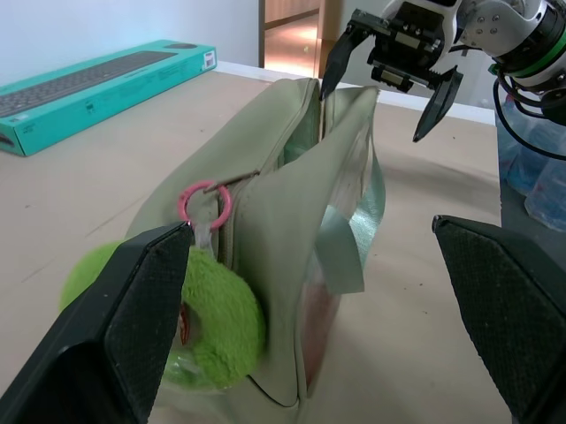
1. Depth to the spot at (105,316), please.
58 mm.
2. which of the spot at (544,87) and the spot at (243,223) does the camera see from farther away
The spot at (544,87).
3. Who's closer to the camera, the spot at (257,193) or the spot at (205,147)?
The spot at (257,193).
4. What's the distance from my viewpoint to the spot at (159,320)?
76 mm.
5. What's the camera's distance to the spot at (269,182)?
154 mm.
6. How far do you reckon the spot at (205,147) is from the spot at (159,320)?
125 mm.
